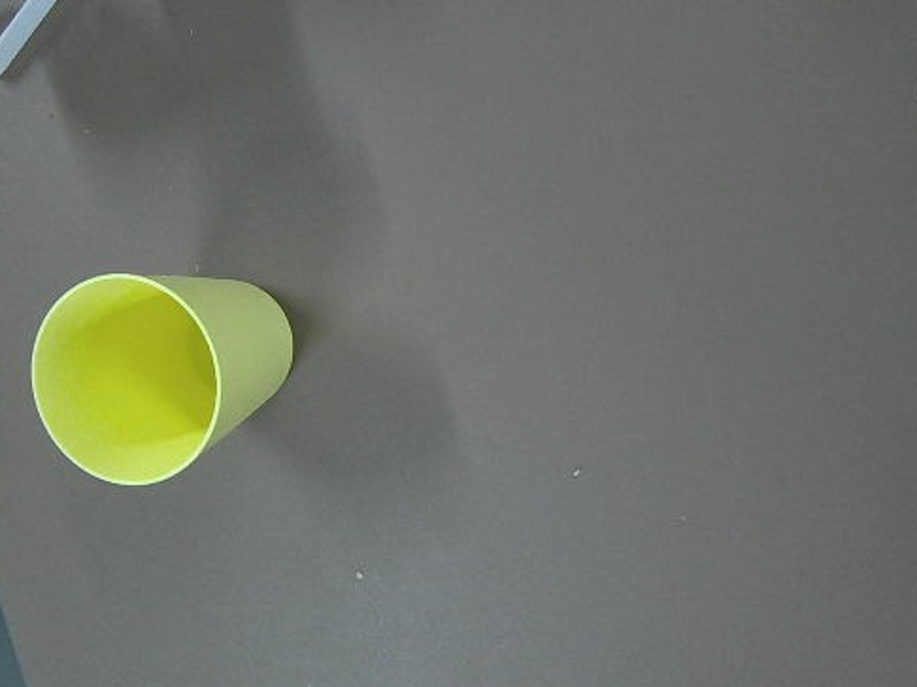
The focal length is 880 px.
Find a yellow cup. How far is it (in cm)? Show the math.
Position in the image: (150, 376)
Edge pixels: (30, 376), (281, 385)
Apparent size = √((281 - 30)² + (385 - 376)²) = 251 px
Real size ≈ 9.6 cm
Distance from the camera = focal length · real size / apparent size = 880 · 9.6 / 251 = 33.7 cm
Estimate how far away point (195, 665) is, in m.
0.408
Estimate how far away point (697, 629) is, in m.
0.356
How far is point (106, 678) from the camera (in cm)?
41.9
